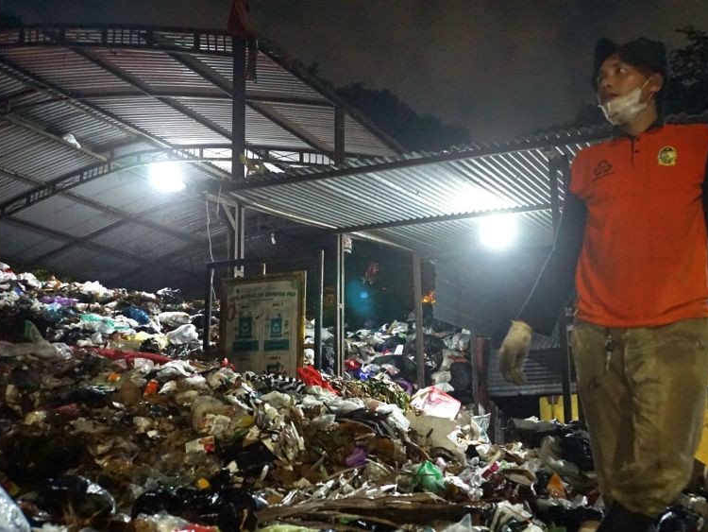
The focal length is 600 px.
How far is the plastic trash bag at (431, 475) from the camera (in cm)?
434.4
